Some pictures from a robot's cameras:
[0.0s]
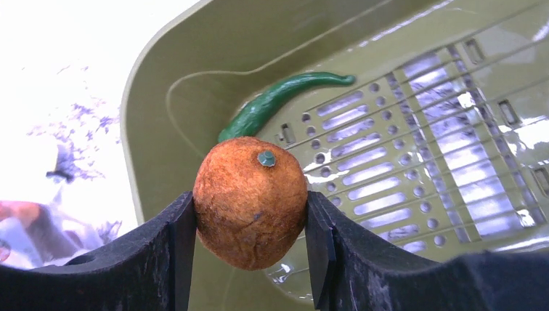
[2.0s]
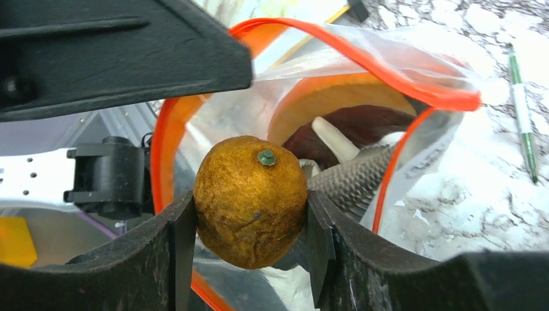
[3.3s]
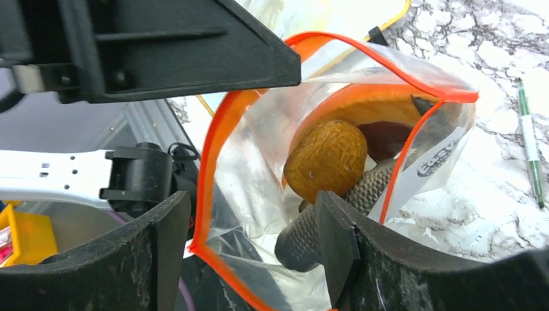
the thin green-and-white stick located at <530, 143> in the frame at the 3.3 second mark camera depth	30.8 cm
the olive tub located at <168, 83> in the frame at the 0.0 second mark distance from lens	27.6 cm
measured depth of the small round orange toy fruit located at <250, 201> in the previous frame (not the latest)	11.9 cm
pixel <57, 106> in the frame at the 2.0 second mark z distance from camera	9.3 cm
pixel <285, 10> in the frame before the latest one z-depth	37.2 cm
